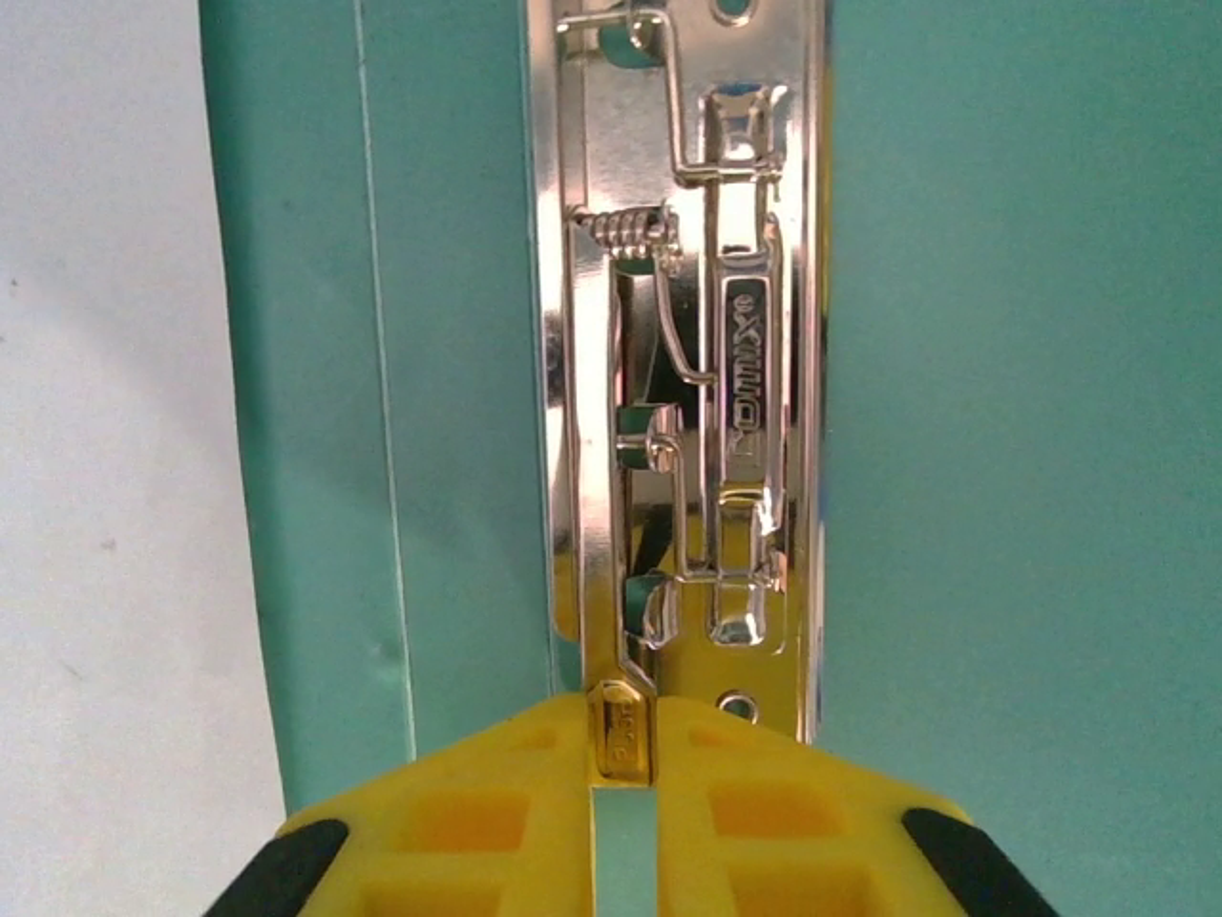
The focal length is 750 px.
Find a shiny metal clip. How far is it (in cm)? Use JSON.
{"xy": [676, 113], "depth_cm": 7.9}
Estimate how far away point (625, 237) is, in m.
0.080
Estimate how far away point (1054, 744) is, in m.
0.097
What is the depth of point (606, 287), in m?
0.082
